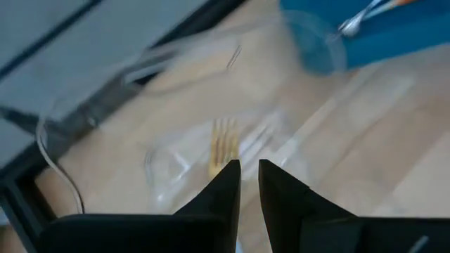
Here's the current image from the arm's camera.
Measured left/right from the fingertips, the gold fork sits 1.4 centimetres left.
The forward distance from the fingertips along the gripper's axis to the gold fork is 10.3 centimetres.
